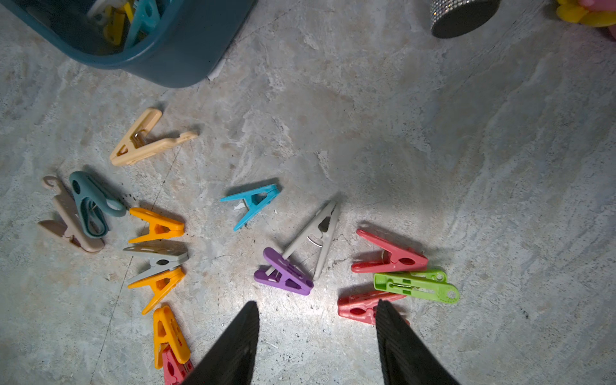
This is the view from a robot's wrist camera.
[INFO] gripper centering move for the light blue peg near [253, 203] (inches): 1.9 to the left and 0.0 up
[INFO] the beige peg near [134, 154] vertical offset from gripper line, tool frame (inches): 1.3 up
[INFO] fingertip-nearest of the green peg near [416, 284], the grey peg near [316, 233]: grey peg
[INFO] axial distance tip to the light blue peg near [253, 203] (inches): 3.5
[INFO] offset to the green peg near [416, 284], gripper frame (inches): 3.0 to the right, 1.5 down and 2.0 forward
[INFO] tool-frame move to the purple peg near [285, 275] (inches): 0.8 to the left, 1.7 down and 2.5 forward
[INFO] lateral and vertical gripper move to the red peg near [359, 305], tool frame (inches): 1.5 to the right and 2.4 down
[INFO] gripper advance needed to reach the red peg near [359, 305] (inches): 2.0
